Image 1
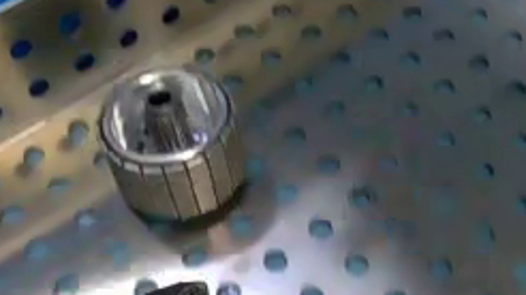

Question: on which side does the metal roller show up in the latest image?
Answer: left

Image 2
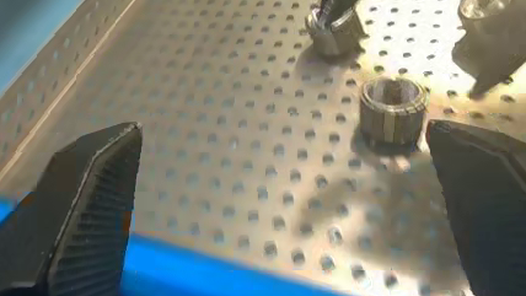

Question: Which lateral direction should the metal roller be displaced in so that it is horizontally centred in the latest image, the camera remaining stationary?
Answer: left

